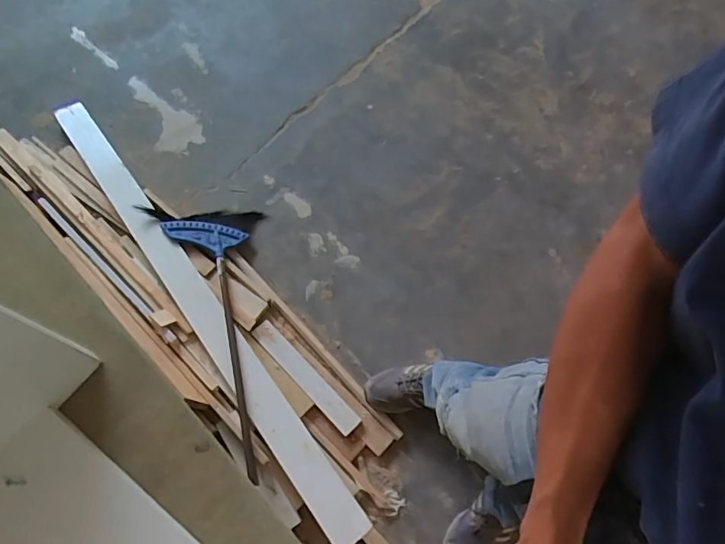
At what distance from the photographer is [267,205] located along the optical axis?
148.5 cm

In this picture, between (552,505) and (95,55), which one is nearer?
(552,505)

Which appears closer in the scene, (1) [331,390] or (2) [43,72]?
(1) [331,390]

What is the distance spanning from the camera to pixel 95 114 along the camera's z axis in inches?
62.19

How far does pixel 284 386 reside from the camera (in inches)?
47.71

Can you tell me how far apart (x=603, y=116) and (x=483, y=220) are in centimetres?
56.1

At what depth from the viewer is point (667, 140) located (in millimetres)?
321

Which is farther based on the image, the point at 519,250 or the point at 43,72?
the point at 43,72

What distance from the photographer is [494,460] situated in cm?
59.6

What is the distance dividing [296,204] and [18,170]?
816 millimetres

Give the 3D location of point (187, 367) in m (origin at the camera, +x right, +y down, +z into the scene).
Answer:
(-0.427, 0.234, 1.186)

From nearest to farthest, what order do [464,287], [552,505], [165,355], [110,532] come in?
[552,505]
[110,532]
[165,355]
[464,287]

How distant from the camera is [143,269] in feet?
4.32

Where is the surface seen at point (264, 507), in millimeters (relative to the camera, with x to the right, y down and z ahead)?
(-92, 223, 460)

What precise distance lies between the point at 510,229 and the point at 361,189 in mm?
466

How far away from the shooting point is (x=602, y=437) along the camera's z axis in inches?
14.47

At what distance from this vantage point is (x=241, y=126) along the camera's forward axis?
5.252 feet

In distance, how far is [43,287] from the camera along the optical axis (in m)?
0.54

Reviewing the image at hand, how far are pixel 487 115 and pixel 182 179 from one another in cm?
99.0

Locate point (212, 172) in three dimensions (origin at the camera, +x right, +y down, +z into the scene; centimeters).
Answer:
(-47.4, -31.6, 154.0)

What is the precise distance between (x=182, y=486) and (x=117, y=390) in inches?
4.71

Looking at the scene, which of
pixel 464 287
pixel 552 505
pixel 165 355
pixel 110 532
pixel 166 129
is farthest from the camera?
pixel 166 129

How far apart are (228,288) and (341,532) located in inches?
26.03
